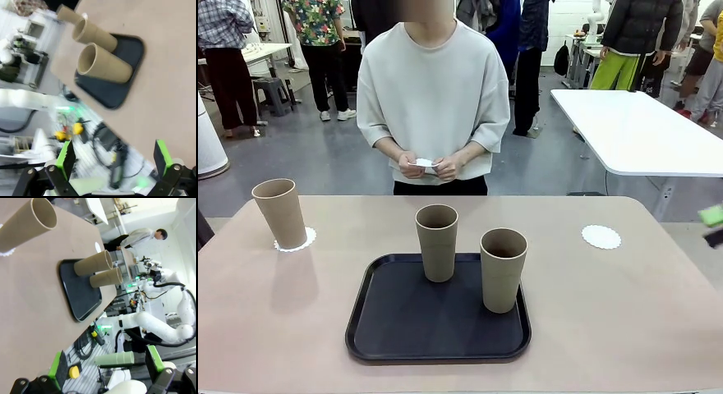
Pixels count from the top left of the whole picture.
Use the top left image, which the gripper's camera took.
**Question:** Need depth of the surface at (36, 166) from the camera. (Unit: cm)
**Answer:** 55.6 cm or so.

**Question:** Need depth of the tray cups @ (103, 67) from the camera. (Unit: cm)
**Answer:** 37.6 cm or so.

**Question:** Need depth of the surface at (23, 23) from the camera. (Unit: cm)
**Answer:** 323.5 cm or so.

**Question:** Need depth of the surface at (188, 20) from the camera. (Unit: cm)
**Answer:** 32.4 cm or so.

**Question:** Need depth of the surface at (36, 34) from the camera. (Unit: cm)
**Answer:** 359.6 cm or so.

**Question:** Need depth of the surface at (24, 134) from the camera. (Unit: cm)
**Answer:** 430.7 cm or so.

